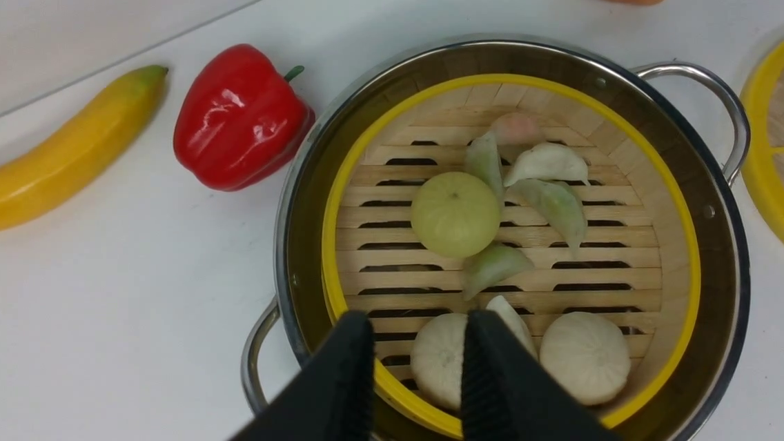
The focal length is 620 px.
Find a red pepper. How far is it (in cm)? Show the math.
Location: (246, 119)
Edges: (203, 183), (274, 68)
Apparent size = √((274 - 203)² + (183 - 68)²) = 135 px
Actual size ≈ 8.6 cm
Distance from the camera = focal length × actual size / apparent size = 620 × 8.6 / 135 = 39.5 cm
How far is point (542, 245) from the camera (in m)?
0.401
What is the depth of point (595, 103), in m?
0.395
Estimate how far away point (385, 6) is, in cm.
49.8
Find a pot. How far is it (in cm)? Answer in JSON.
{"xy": [669, 417], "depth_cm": 34.6}
